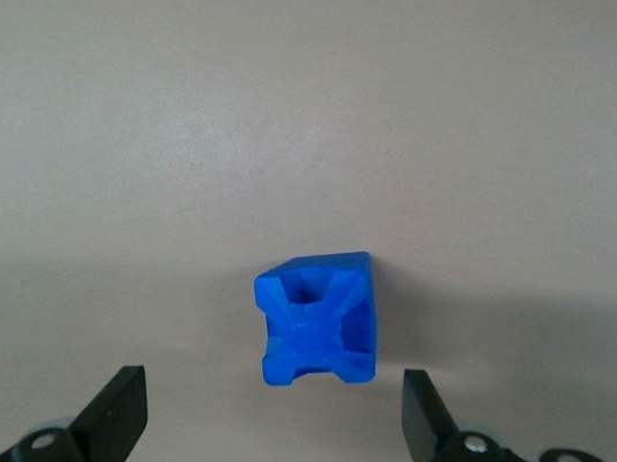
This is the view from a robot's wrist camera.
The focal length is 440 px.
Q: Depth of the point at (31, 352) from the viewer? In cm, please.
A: 29 centimetres.
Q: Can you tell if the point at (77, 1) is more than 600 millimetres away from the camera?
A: No.
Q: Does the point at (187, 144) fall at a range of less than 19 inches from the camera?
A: Yes.
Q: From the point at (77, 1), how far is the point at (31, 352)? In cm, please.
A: 23 centimetres.
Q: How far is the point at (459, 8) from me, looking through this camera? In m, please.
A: 0.24 metres.
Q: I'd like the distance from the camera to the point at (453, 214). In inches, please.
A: 10 inches.
